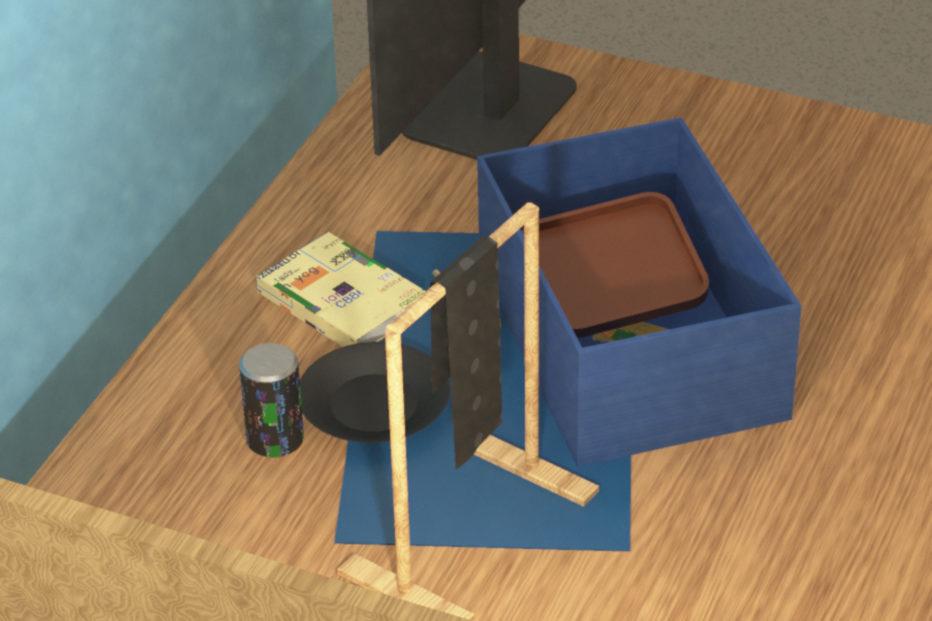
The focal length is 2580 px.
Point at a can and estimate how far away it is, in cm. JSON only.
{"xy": [272, 400], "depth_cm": 286.7}
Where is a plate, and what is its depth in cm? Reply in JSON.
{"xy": [360, 392], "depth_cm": 300.2}
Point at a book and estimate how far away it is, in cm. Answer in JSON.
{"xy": [338, 290], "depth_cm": 311.5}
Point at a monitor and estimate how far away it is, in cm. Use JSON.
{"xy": [477, 97], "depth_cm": 345.6}
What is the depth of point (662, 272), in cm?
303.8
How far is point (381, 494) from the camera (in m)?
2.875
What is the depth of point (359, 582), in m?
2.760
